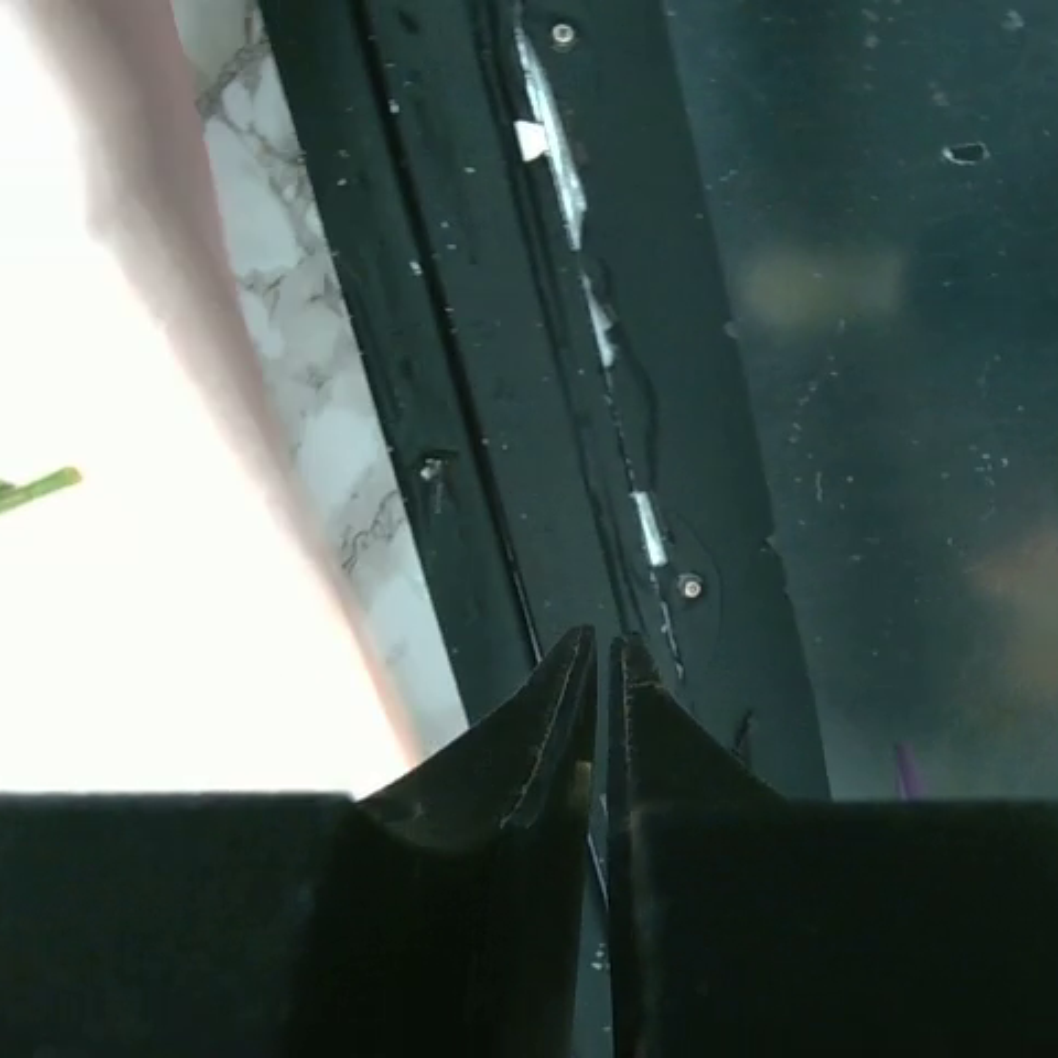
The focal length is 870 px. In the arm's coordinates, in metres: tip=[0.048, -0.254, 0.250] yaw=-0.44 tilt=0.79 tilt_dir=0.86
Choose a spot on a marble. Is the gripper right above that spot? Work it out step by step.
Marble: pixel (287, 287)
Where the gripper would land: (487, 522)
Error right in the picture ≈ -0.076 m
Error up in the picture ≈ 0.097 m
Picture right, in the arm's axes = (cos(yaw), sin(yaw)) = (cos(-0.44), sin(-0.44)) = (0.905, -0.426)
Picture up, in the arm's axes = (-sin(yaw), cos(yaw)) = (0.426, 0.905)
Move = error right × picture right + error up × picture up = -0.076 × (0.905, -0.426) + 0.097 × (0.426, 0.905) = (-0.027, 0.120) m
New position = tip + move = (0.048, -0.254) + (-0.027, 0.120) = (0.021, -0.134) m
Length of the move = √((-0.027)² + 0.120²) = 0.123 m
Lined up (within 0.02 m)? 0.123 ≥ 0.02, so no
